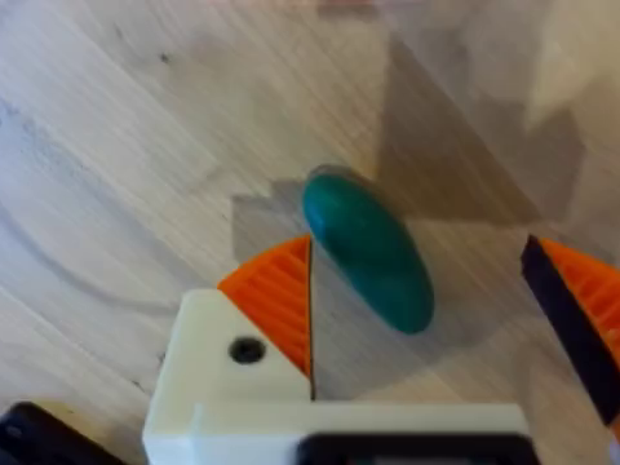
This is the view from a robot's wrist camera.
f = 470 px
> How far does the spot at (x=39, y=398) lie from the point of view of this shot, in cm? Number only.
27.9
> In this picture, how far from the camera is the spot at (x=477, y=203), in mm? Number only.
214
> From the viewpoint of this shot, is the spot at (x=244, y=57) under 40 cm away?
Yes
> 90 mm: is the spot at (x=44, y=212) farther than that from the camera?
Yes
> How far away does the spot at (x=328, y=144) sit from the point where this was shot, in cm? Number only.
20.5
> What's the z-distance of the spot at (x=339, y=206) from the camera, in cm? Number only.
19.0
